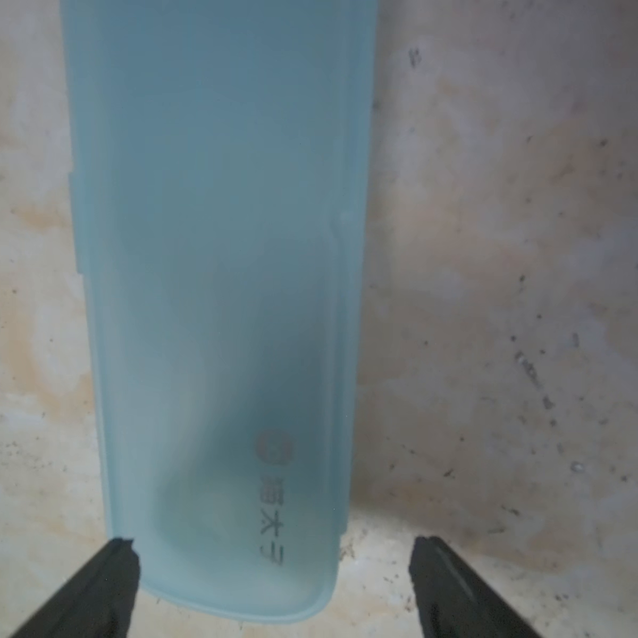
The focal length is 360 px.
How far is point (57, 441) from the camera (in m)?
0.132
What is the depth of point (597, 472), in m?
0.095
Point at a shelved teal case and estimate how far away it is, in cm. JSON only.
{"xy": [219, 94], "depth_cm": 9.1}
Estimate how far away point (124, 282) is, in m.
0.103
